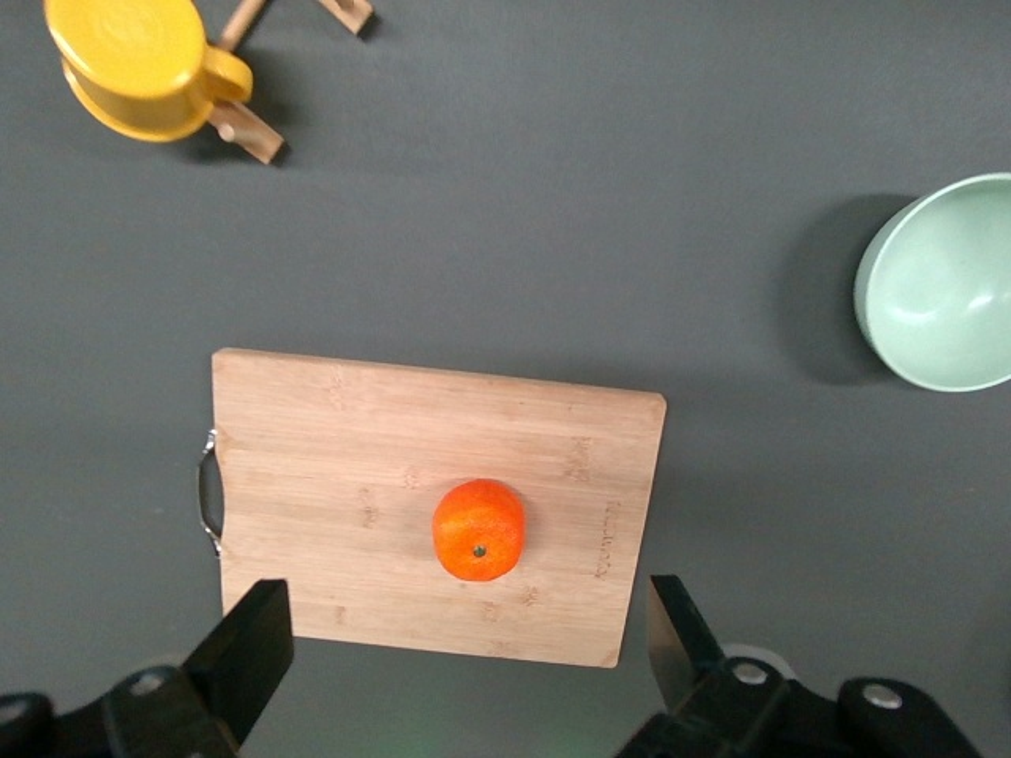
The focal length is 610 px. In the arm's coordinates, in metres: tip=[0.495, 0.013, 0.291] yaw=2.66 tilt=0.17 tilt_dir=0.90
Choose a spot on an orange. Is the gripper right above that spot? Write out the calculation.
Orange: at (479, 521)
Going straight down, the gripper lands at: (508, 367)
Offset right in the image: about -0.019 m
Offset up in the image: about -0.093 m
Image right, in the arm's axes = (cos(yaw), sin(yaw)) = (cos(2.66), sin(2.66)) = (-0.886, 0.463)
Image up, in the arm's axes = (-sin(yaw), cos(yaw)) = (-0.463, -0.886)
Move = offset right * image right + offset up * image up = -0.019 * (-0.886, 0.463) + (-0.093) * (-0.463, -0.886) = (0.060, 0.074) m
Target = tip + move = (0.495, 0.013) + (0.060, 0.074) = (0.555, 0.087) m
Distance to move = sqrt(0.060^2 + 0.074^2) = 0.095 m
Lined up (within 0.02 m)? 0.095 >= 0.02, so no
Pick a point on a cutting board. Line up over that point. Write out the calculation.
Cutting board: at (342, 454)
Going straight down, the gripper lands at: (508, 367)
Offset right in the image: about -0.126 m
Offset up in the image: about -0.063 m
Image right, in the arm's axes = (cos(yaw), sin(yaw)) = (cos(2.66), sin(2.66)) = (-0.886, 0.463)
Image up, in the arm's axes = (-sin(yaw), cos(yaw)) = (-0.463, -0.886)
Move = offset right * image right + offset up * image up = -0.126 * (-0.886, 0.463) + (-0.063) * (-0.463, -0.886) = (0.141, -0.003) m
Target = tip + move = (0.495, 0.013) + (0.141, -0.003) = (0.636, 0.010) m
Distance to move = sqrt(0.141^2 + (-0.003)^2) = 0.141 m
Lined up already (within 0.02 m)? 0.141 >= 0.02, so no
